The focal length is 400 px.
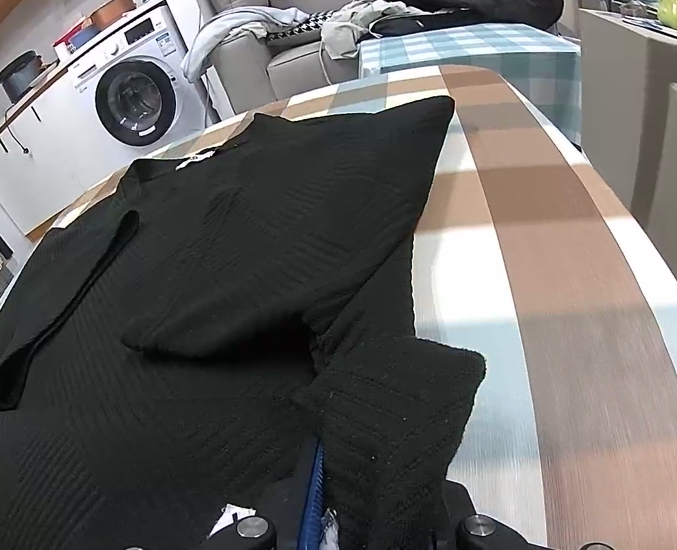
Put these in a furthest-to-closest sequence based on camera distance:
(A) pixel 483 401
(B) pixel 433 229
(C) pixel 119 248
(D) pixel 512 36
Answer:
(D) pixel 512 36
(C) pixel 119 248
(B) pixel 433 229
(A) pixel 483 401

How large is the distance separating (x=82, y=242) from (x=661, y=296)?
48.1 centimetres

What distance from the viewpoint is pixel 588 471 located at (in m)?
0.104

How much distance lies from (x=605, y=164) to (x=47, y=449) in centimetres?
100.1

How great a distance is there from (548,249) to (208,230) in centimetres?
22.4

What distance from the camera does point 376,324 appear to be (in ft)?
0.527

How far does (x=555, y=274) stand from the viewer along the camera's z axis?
0.566ft

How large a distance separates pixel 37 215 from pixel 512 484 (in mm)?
3336

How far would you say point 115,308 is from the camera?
0.829 feet

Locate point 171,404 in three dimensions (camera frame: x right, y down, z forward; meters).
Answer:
(-0.083, 0.060, 0.175)

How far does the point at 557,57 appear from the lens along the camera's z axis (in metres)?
0.826

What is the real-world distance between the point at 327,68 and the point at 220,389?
1650 mm

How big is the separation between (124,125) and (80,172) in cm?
57.1

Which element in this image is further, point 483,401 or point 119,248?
point 119,248

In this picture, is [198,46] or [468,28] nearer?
[468,28]

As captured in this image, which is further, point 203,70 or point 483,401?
point 203,70

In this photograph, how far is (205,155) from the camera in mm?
436

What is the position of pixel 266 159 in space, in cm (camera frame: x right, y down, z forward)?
(-6.4, -10.5, 34.3)

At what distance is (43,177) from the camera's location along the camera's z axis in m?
2.175

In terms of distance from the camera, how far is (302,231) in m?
0.233

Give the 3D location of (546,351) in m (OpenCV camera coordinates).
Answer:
(0.085, 0.028, 0.145)

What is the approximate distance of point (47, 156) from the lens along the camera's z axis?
2.066 metres

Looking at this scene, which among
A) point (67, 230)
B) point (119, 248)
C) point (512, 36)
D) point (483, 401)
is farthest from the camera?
point (512, 36)
